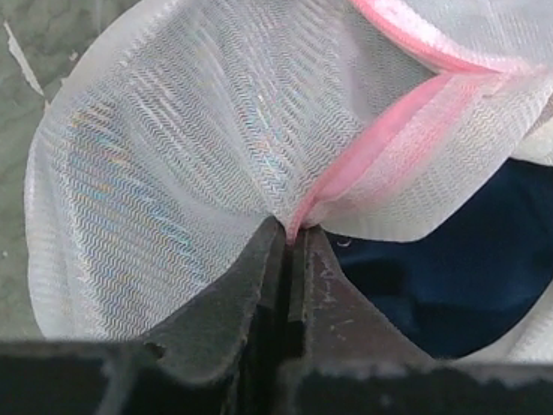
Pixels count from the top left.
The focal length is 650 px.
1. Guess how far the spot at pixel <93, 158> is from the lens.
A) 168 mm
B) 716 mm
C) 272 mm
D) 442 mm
A)
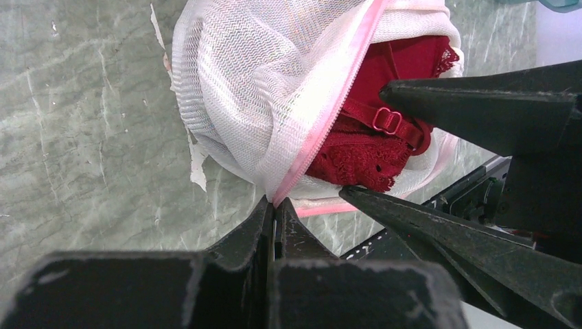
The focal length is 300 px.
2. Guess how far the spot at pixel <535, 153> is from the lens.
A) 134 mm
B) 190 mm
A)
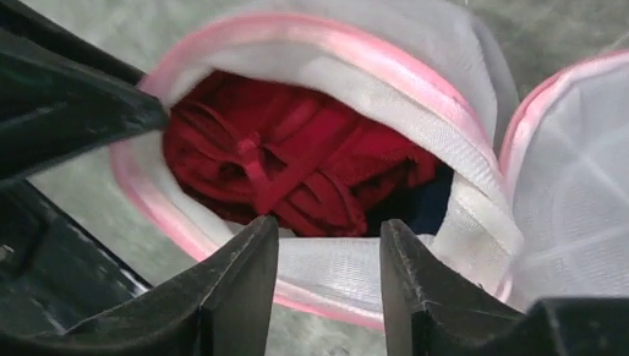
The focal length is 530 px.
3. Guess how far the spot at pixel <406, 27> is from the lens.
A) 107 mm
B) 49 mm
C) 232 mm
C)
